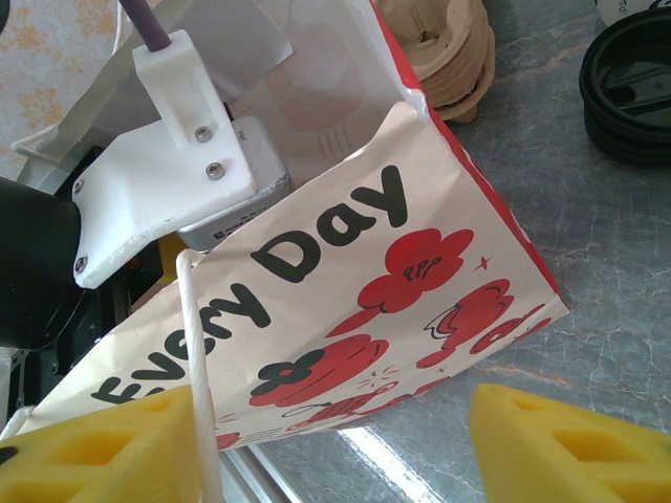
the tabletop seen at (587, 262) further than 10 cm from cam
True or false?
True.

Checking: how far is the point at (305, 213) from my camera right now (cm)?
9.4 cm.

Can you estimate how far the tabletop seen at (587, 262) is from the point at (89, 357) (cm)?
29.8 cm.

For the point at (89, 357) and the point at (525, 362), whose distance to the camera is larger?
The point at (525, 362).

If I'm looking through this camera, how far away is the point at (405, 323) (cm)?
15.6 cm.

